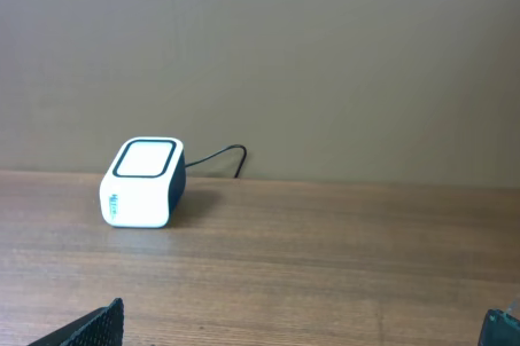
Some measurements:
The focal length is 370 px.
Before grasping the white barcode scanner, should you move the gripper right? no
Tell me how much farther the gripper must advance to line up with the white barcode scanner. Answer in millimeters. about 359 millimeters
